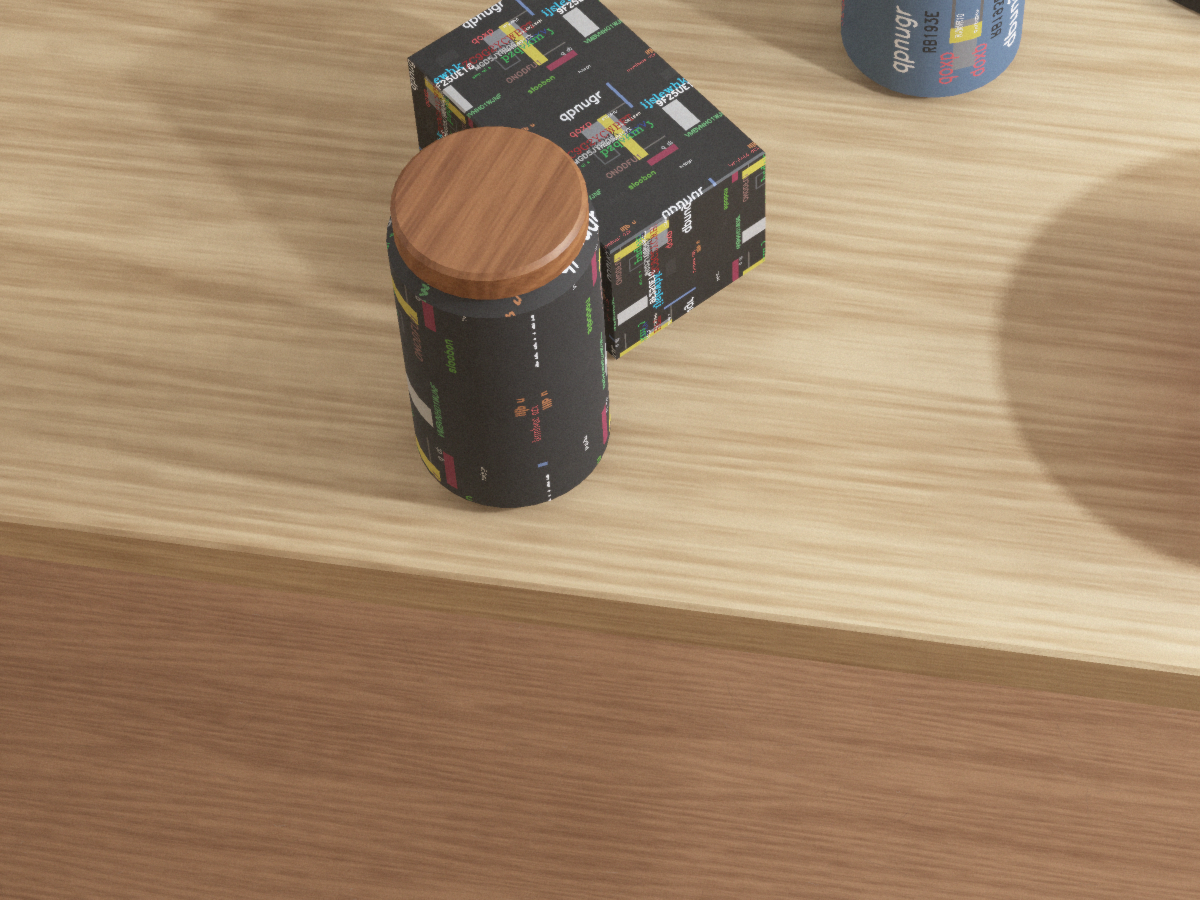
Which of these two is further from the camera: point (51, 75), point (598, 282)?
point (51, 75)
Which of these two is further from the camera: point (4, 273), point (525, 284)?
point (4, 273)
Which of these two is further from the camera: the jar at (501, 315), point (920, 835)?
point (920, 835)
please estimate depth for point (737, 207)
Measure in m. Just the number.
1.29
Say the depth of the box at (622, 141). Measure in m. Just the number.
1.28
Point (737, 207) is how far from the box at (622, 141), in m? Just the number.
0.05
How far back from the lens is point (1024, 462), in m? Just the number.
1.27
